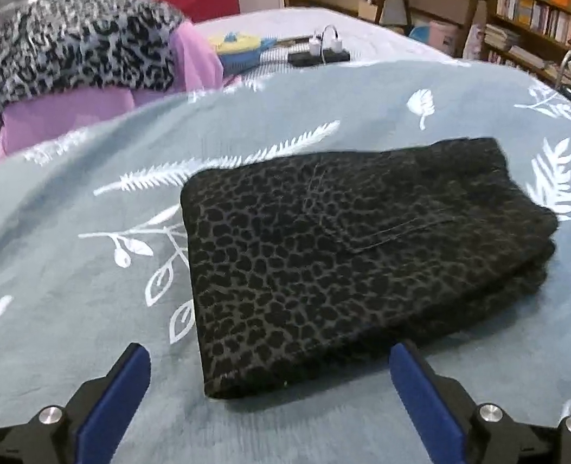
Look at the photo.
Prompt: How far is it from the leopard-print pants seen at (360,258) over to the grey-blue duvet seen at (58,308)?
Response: Best guess: 10.5 in.

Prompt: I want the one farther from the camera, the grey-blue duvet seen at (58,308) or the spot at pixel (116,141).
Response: Probably the spot at pixel (116,141).

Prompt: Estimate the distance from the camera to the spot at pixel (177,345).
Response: Around 9.0 in.

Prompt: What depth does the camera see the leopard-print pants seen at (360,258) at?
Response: 9.4 in.

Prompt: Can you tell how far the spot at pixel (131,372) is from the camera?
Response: I'd estimate 3.6 in.

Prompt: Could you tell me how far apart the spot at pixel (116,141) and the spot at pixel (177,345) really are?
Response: I get 12.2 in.

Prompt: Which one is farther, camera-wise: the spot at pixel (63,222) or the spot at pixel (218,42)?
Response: Probably the spot at pixel (218,42).

